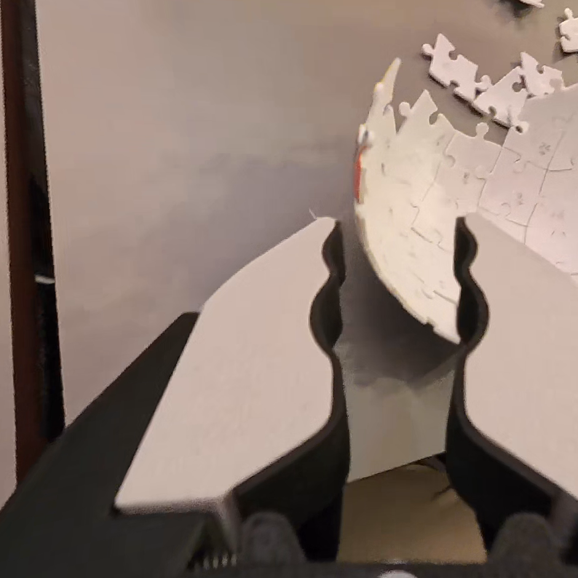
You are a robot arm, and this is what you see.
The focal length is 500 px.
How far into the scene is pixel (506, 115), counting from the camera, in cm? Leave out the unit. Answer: 23.6
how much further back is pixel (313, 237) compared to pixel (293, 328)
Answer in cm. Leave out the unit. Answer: 2.5
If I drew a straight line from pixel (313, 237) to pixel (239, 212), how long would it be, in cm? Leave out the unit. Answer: 9.2
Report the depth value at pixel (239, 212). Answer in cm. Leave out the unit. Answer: 20.3
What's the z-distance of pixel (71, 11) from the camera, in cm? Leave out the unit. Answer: 22.0
